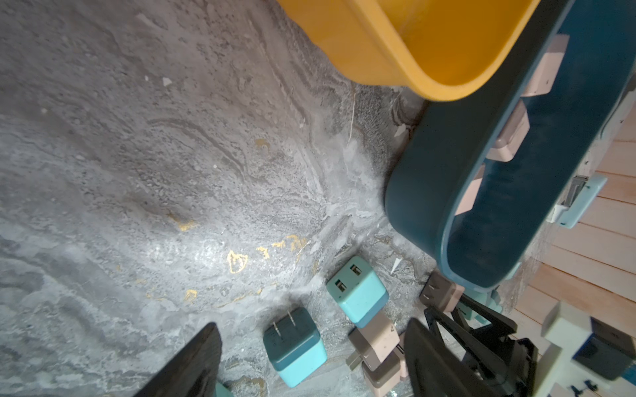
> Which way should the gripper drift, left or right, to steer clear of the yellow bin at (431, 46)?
Left
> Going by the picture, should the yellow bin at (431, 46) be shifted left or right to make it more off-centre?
Right
